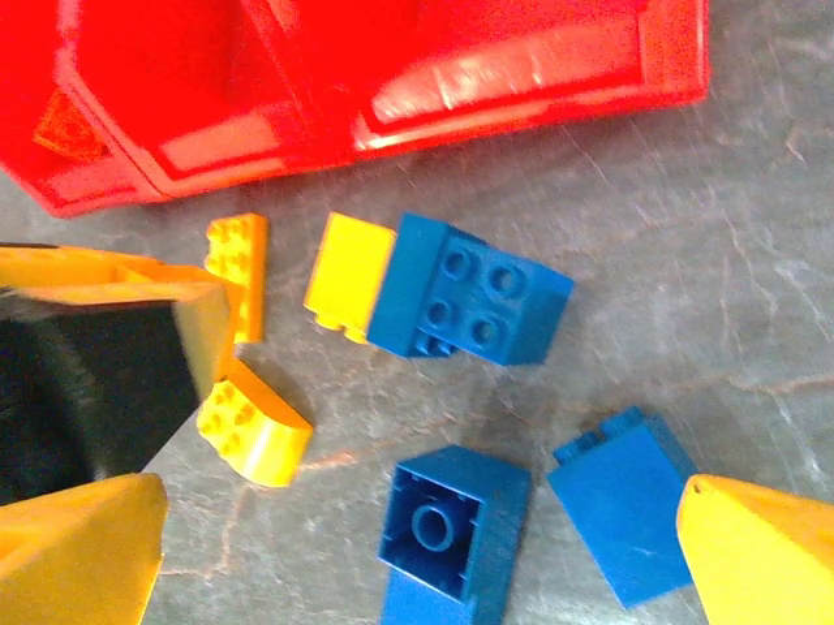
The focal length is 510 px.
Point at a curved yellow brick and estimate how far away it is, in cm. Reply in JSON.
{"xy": [254, 423], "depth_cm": 22.4}
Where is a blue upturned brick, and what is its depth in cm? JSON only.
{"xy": [450, 527], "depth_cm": 14.9}
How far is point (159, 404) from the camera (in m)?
0.15
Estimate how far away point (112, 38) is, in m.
0.23
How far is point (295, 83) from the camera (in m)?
0.18
